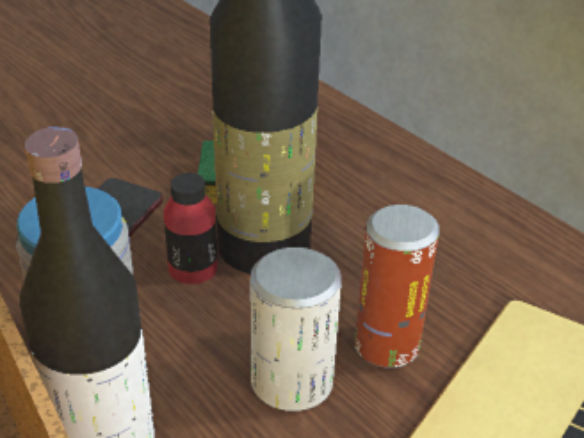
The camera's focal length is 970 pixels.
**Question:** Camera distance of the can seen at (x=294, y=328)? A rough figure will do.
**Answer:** 711 mm.

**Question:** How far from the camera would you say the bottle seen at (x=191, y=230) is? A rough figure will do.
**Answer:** 850 mm.

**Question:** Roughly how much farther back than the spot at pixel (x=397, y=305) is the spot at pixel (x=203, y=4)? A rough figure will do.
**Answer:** 978 mm.

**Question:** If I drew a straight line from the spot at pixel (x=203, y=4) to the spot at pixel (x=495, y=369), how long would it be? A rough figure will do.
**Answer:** 1111 mm.

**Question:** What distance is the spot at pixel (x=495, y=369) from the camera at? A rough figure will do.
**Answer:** 800 mm.

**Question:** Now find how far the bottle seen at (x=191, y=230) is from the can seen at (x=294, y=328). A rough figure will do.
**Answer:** 180 mm.

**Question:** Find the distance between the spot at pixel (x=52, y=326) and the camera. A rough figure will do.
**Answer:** 576 mm.

